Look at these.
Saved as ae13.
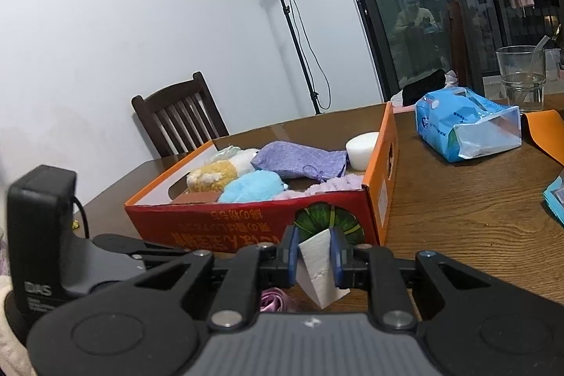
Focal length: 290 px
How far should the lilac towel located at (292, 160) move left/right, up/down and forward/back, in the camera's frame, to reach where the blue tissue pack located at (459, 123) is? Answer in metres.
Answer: Right 0.198 meters, up 0.042 meters, back 0.078 meters
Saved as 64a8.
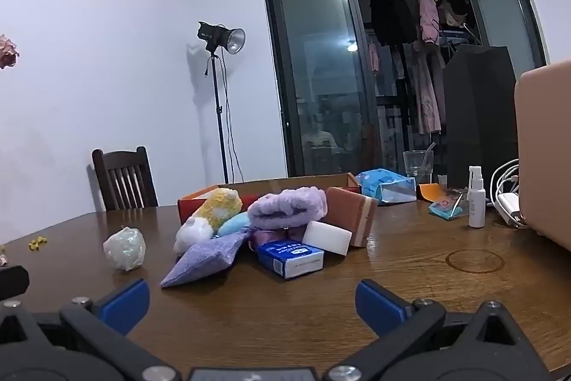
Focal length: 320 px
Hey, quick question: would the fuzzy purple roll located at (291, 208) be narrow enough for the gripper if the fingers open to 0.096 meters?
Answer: Yes
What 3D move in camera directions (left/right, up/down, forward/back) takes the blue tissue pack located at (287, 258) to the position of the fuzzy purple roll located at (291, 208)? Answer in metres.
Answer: Right 0.011 meters, up 0.055 meters, forward 0.049 meters
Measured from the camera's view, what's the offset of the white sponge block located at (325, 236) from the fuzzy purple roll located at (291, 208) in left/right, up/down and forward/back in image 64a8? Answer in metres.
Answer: Right 0.038 meters, down 0.035 meters, back 0.022 meters
